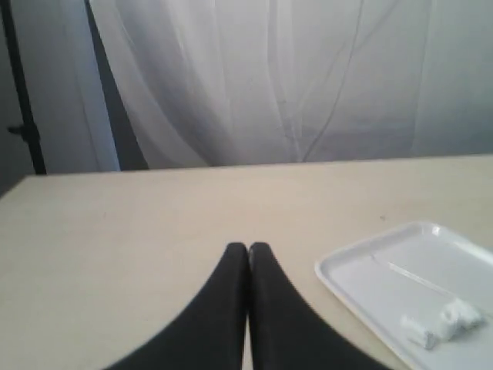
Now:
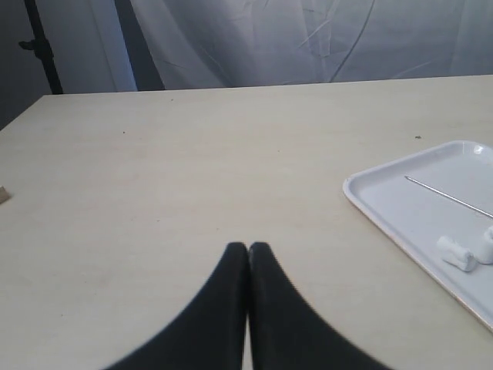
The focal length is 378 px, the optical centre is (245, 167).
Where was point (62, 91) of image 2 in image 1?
[46, 171]
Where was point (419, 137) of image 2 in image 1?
[383, 217]
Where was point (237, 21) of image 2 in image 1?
[217, 108]
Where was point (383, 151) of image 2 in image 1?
[350, 231]
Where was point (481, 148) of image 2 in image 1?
[438, 229]
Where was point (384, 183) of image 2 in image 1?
[352, 262]
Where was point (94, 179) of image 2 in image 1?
[73, 263]
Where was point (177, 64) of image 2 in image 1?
[160, 145]
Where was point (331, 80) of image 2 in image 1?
[304, 160]
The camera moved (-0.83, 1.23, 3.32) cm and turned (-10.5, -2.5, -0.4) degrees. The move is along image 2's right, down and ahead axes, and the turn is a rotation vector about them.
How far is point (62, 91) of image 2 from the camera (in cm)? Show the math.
In image 1: (46, 171)
Lens distortion: small
With the camera's turn undone = (46, 171) rotated by (10.5, 2.5, 0.4) degrees = (64, 100)
Disparity in y = 100 − 91 = 9 px, too small to triangulate
Estimated depth ≈ 79.9 cm
